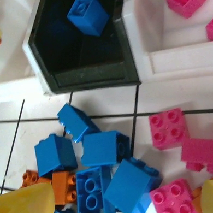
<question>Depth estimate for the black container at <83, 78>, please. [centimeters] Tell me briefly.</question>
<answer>It's roughly 24.6 cm from the lens.</answer>
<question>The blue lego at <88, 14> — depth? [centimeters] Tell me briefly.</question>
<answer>27.4 cm.</answer>
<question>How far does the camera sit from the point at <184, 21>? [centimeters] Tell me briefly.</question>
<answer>Its depth is about 24.1 cm.</answer>
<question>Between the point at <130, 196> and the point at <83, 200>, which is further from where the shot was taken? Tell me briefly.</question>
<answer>The point at <83, 200>, I'd say.</answer>
